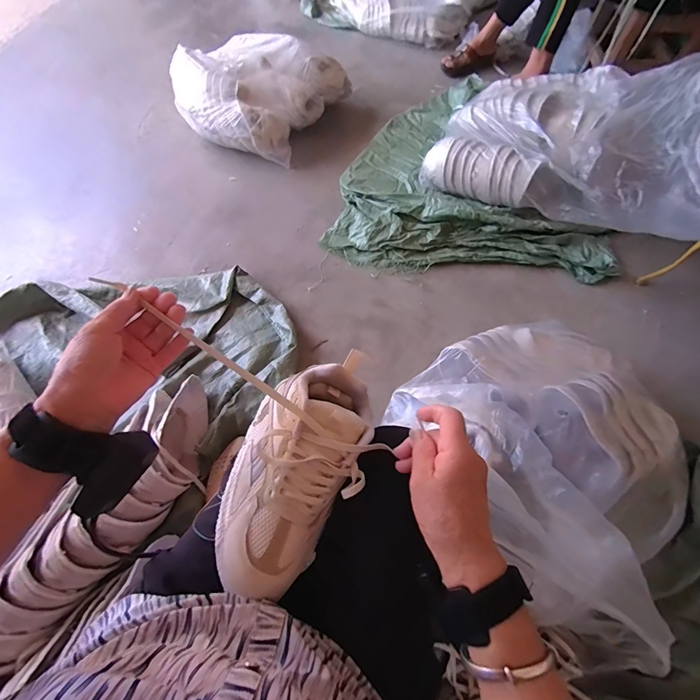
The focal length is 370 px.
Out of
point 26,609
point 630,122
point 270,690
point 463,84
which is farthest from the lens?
point 463,84

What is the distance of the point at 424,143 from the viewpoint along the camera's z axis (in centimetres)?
122.4

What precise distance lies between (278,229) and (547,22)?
1043mm

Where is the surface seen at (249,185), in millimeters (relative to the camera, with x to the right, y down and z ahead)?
(-322, -530, 1173)

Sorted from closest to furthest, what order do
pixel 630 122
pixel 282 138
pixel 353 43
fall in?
pixel 630 122, pixel 282 138, pixel 353 43

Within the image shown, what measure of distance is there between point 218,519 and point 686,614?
34.54 inches

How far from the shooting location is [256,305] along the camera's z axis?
0.963 metres

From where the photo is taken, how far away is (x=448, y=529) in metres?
0.281

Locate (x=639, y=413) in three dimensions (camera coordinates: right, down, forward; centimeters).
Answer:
(55.6, 12.2, 70.1)

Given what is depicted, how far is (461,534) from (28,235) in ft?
4.367

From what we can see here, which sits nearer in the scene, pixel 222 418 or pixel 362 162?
pixel 222 418

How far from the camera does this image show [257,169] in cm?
119.6

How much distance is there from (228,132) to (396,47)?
98.1 cm

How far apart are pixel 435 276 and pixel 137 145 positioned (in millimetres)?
1074

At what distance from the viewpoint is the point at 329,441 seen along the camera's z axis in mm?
370

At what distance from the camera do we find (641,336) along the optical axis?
93.9 centimetres

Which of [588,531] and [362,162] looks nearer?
[588,531]

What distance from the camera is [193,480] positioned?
73.2 cm

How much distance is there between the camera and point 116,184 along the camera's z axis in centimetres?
110.6

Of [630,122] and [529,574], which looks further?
[630,122]

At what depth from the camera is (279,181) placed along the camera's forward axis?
1.176 m

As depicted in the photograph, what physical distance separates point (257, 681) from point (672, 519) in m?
0.817

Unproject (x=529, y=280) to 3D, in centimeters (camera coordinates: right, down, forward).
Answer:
(49.3, -19.0, 100.2)
